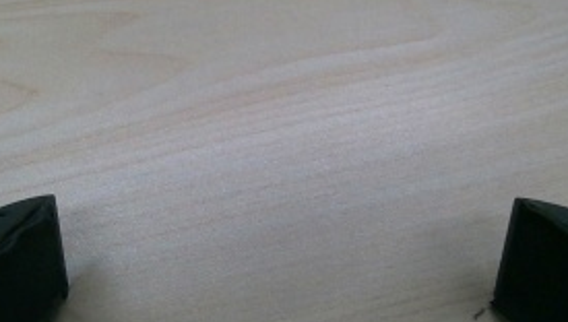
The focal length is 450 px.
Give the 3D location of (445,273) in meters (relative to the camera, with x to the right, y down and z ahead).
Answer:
(0.039, 0.027, 0.111)

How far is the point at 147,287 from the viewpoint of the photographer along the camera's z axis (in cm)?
10.9

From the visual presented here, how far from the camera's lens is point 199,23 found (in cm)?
15.0

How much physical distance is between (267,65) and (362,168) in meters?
0.045

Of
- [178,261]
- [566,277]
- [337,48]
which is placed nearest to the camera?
[566,277]

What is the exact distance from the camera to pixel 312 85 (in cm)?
14.2

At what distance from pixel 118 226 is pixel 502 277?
0.091 meters

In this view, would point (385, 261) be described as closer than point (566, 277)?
No

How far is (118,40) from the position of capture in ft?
0.470

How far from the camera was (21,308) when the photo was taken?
0.230ft

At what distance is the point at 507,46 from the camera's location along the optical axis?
0.157m

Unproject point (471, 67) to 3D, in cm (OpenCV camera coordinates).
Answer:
(5.9, -3.0, 15.2)

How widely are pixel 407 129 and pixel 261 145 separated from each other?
0.149 ft

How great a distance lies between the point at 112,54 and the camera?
14.0 centimetres

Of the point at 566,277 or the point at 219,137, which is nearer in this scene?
the point at 566,277

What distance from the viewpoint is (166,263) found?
0.369 feet

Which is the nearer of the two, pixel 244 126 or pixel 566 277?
pixel 566 277

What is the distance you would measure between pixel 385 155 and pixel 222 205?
49 mm

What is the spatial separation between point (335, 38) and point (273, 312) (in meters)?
0.091

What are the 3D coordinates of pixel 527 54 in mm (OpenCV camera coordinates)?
(79, -34, 156)

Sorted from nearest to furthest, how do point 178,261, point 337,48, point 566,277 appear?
point 566,277 → point 178,261 → point 337,48

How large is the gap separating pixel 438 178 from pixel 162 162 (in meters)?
0.079

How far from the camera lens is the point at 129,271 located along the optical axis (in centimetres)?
11.0
